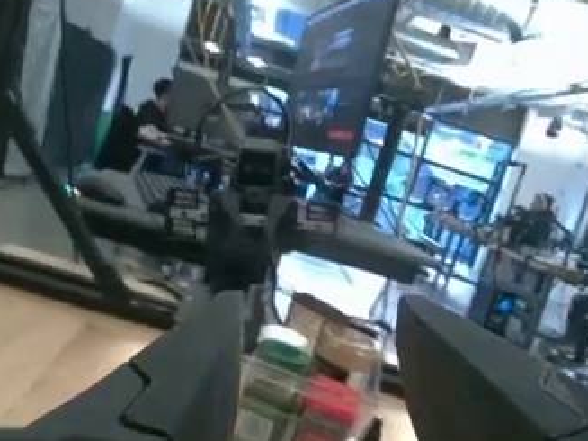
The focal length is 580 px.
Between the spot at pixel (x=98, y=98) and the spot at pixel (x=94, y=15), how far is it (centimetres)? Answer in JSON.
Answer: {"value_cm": 75.7}
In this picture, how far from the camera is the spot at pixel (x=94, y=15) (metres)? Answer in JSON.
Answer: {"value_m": 5.151}
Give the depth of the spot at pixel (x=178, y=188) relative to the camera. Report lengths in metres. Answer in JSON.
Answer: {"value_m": 0.623}
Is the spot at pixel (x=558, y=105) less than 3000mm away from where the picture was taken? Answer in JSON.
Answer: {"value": false}
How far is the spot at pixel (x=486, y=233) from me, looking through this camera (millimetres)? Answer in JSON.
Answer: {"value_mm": 5310}
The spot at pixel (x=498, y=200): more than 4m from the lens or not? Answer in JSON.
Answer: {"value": true}
